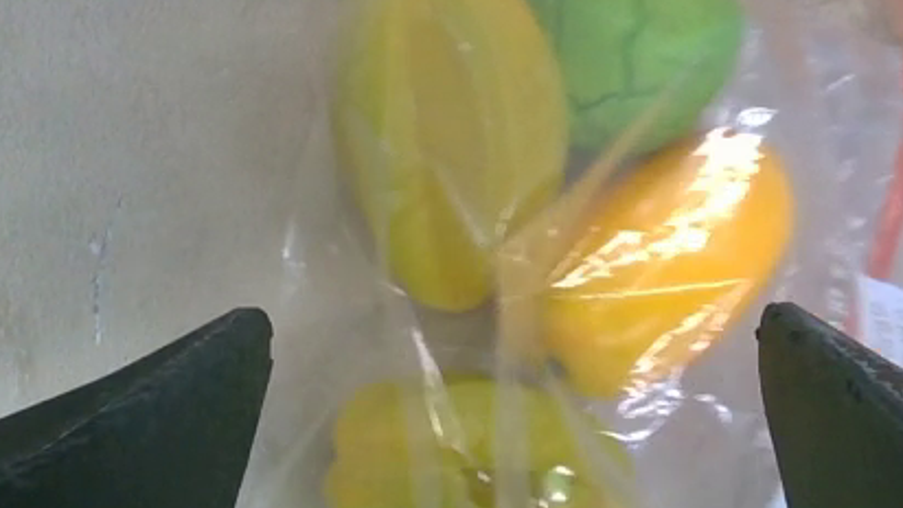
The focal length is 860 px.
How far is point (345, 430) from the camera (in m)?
0.217
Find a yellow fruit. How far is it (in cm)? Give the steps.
Position in the image: (448, 86)
Endpoints: (334, 131), (566, 131)
Span in the image = 566 - 334 = 232 px
Actual span: about 6.0 cm
Distance from the camera = focal length * actual span / span in the image = 860 * 6.0 / 232 = 22.2 cm
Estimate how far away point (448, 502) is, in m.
0.203
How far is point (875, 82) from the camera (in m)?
0.388
